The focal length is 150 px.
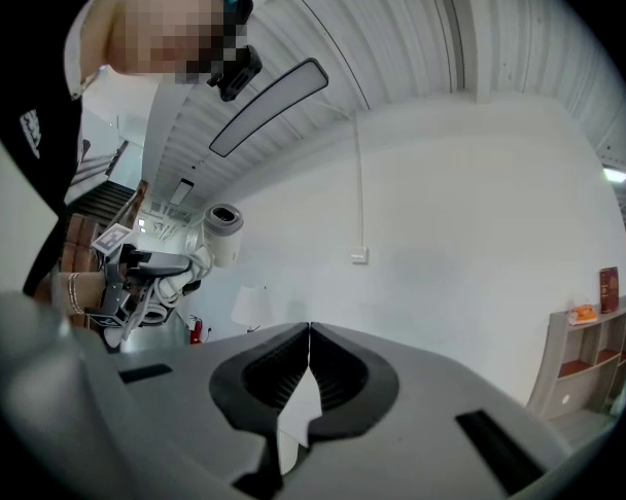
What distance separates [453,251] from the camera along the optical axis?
57.5cm

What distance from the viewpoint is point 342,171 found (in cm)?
109.4

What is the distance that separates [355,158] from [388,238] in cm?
67.6

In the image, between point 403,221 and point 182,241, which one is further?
point 182,241

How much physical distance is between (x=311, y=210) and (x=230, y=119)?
1499 millimetres

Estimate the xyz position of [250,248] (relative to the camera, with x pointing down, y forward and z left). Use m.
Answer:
(-0.016, 1.573, 0.653)

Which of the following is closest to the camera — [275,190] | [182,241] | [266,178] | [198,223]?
[275,190]

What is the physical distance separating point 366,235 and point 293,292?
2.033 ft

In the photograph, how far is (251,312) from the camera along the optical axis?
680 millimetres

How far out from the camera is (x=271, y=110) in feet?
2.929

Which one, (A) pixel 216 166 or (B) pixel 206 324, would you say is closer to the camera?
(B) pixel 206 324

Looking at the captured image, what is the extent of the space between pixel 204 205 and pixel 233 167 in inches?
91.95

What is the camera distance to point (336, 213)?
1.028 meters

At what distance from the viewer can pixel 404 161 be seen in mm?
814

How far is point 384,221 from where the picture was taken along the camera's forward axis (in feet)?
2.677

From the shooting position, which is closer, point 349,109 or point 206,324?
point 349,109

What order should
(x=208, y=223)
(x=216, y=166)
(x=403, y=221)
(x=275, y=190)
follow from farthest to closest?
(x=216, y=166)
(x=275, y=190)
(x=403, y=221)
(x=208, y=223)

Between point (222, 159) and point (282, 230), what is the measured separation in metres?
1.891

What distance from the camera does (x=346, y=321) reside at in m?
0.800

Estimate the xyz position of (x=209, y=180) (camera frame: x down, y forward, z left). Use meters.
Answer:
(-1.469, 2.789, 2.191)

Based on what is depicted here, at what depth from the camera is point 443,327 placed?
52.2 cm

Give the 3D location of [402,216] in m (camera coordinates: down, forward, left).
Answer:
(-0.179, 0.761, -0.477)

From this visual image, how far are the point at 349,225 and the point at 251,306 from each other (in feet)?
2.331
